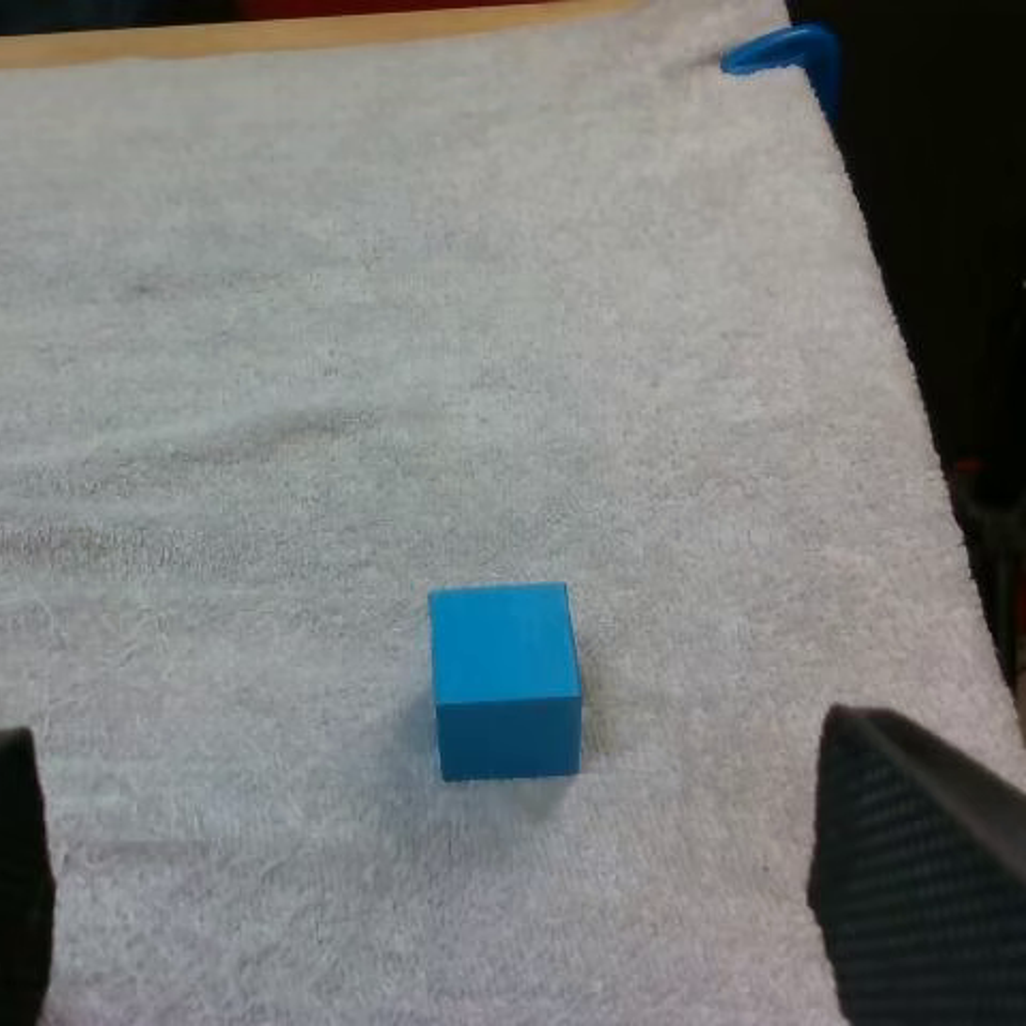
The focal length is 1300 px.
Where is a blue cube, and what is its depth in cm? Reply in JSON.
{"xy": [505, 676], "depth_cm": 33.7}
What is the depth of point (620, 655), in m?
0.381
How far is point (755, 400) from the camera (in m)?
0.451
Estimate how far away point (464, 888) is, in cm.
33.5
